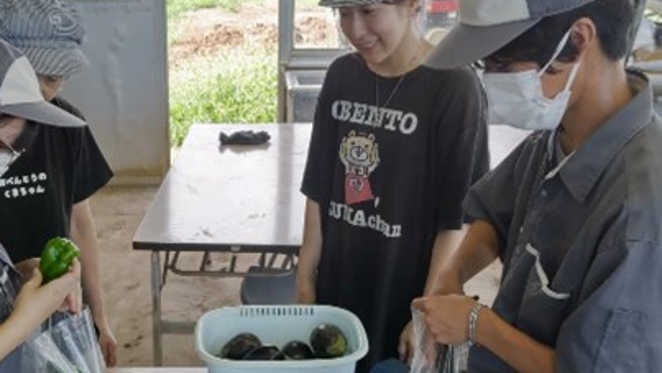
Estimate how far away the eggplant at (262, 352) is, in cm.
137.8
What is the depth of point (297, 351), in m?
1.406
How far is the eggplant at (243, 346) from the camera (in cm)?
140.1
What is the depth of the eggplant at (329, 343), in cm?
141.1
